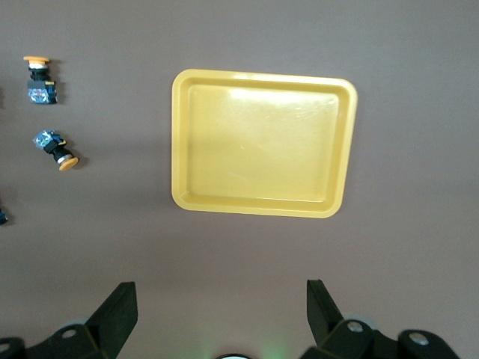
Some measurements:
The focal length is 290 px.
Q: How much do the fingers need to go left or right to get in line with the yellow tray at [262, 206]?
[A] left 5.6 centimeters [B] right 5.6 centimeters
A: [B] right 5.6 centimeters
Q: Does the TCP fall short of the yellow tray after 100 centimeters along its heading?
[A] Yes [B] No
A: [B] No
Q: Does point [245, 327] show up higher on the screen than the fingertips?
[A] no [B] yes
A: [A] no
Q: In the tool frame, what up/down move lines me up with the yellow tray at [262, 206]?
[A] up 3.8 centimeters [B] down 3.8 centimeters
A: [B] down 3.8 centimeters
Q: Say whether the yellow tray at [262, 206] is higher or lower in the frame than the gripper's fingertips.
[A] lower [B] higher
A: [B] higher
